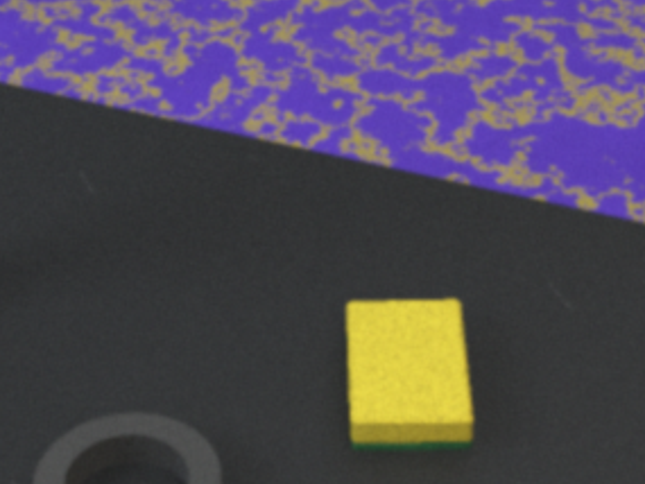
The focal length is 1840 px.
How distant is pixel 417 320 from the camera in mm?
1207

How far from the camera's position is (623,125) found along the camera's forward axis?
2.525m

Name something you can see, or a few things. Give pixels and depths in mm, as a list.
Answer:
- sponge (408, 376): 1166 mm

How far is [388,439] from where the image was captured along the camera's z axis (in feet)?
3.761

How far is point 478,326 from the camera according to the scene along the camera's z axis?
124.1cm

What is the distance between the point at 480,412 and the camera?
1178 mm

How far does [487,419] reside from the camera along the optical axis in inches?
46.18

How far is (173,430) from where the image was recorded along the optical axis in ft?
3.724

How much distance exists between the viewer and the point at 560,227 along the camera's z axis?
1.320 metres
